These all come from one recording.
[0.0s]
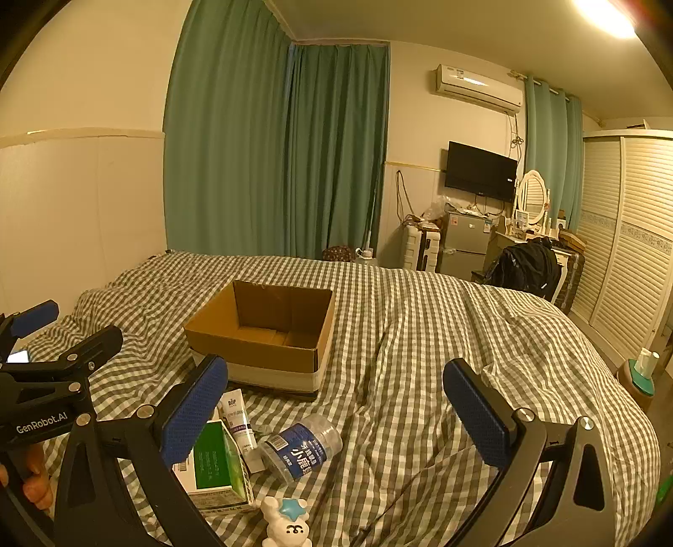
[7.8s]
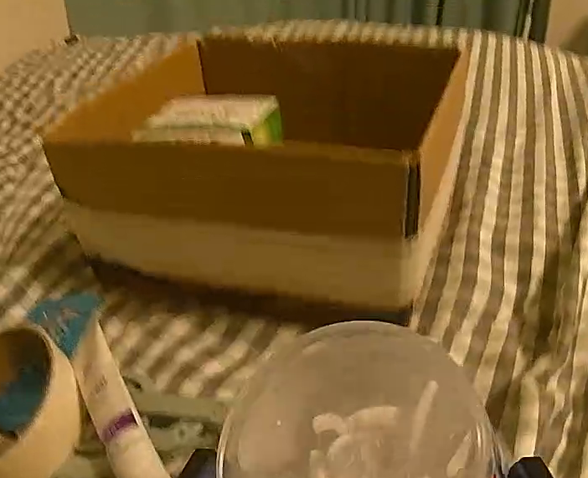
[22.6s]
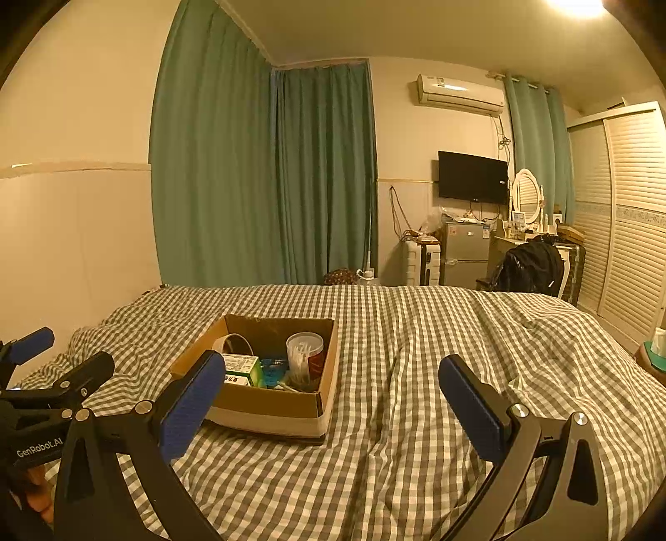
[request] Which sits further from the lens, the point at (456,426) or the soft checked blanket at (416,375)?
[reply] soft checked blanket at (416,375)
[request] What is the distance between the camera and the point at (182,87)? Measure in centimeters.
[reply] 82.2
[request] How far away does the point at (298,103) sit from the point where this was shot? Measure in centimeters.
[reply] 210.9
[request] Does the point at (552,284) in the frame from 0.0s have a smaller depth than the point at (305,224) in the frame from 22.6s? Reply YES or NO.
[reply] YES.
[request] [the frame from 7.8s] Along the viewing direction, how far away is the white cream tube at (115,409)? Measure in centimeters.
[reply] 19.5
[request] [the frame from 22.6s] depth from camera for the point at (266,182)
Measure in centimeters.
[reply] 208.3
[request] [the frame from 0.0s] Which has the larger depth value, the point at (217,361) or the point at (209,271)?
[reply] point at (209,271)
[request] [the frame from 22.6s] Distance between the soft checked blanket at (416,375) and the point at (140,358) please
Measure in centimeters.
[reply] 57.9
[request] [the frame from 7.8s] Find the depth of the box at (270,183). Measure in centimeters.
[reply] 23.4
